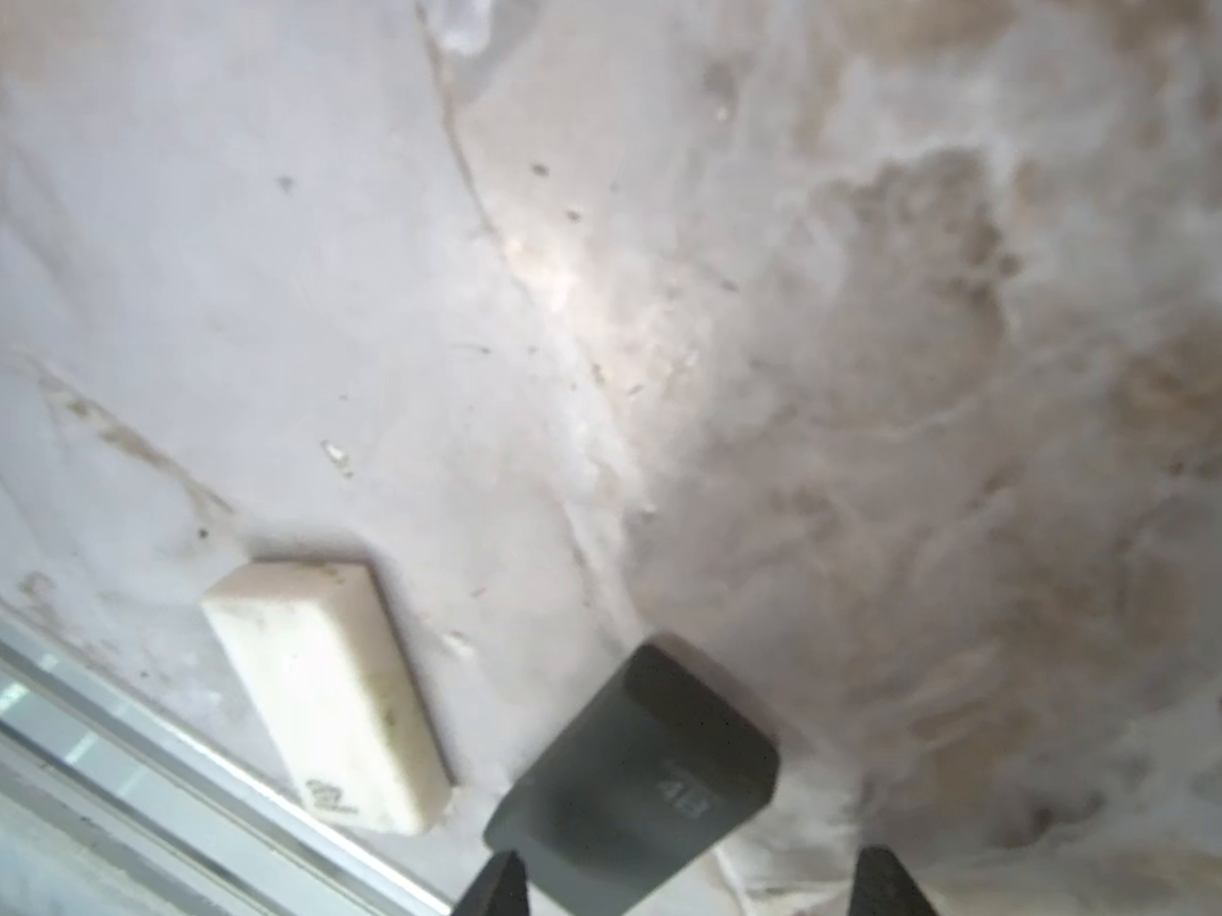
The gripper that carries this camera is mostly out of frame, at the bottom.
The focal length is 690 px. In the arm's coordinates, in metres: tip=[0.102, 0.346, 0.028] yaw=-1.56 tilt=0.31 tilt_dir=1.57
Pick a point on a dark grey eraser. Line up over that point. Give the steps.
Dark grey eraser: at (635, 790)
Spot straight below the gripper: (705, 864)
Gap right in the picture ≈ -0.011 m
Gap up in the picture ≈ 0.011 m
Picture right, in the arm's axes = (cos(yaw), sin(yaw)) = (cos(-1.56), sin(-1.56)) = (0.011, -1.000)
Picture up, in the arm's axes = (-sin(yaw), cos(yaw)) = (1.000, 0.011)
Move = gap right * picture right + gap up * picture up = -0.011 * (0.011, -1.000) + 0.011 * (1.000, 0.011) = (0.011, 0.011) m
Target = tip + move = (0.102, 0.346) + (0.011, 0.011) = (0.113, 0.357) m
Distance to move = sqrt(0.011^2 + 0.011^2) = 0.016 m
Lined up before moving (within 0.02 m)? 0.016 < 0.02, so yes
